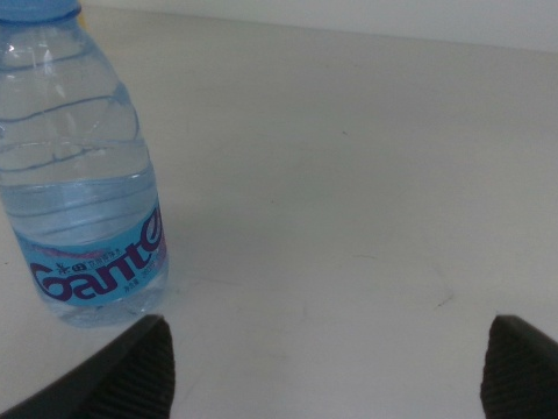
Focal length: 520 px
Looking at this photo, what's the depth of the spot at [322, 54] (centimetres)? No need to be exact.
54 centimetres
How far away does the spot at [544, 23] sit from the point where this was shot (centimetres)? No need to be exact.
55 centimetres
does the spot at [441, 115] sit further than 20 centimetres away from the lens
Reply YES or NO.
YES
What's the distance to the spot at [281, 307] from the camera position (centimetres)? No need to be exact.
28 centimetres
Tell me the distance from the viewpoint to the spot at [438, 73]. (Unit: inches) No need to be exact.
20 inches
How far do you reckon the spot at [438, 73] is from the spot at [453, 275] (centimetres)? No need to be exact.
27 centimetres
